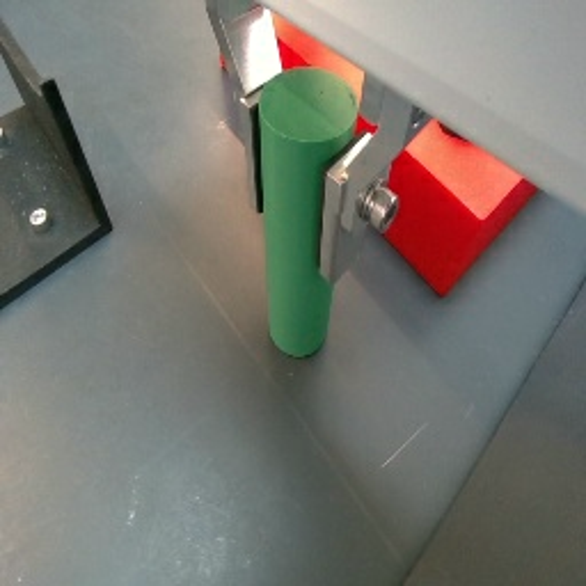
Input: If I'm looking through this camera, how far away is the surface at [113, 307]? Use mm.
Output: 196 mm
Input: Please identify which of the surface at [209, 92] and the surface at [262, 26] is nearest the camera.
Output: The surface at [262, 26]
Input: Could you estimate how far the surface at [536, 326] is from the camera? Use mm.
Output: 199 mm
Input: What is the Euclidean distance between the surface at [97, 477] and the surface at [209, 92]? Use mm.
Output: 222 mm
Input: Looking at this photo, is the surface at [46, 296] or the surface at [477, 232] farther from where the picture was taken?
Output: The surface at [46, 296]
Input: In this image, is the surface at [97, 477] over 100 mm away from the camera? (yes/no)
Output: Yes
